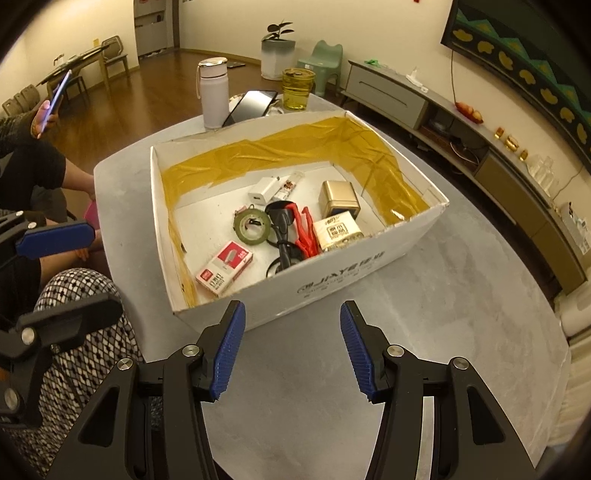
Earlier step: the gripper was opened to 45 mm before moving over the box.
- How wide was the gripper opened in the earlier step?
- 45 mm
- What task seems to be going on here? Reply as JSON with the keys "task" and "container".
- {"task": "picking up or placing small items with a gripper", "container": "white cardboard box"}
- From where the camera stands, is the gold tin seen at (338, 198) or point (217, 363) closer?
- point (217, 363)
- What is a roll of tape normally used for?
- It is used to stick, seal or bind things together.
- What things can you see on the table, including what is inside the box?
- On the table are a white bottle, a yellow glass, a dark flat device and a white box holding a roll of green tape, a red and white pack, gold-coloured items, a white block, and black and red cables.
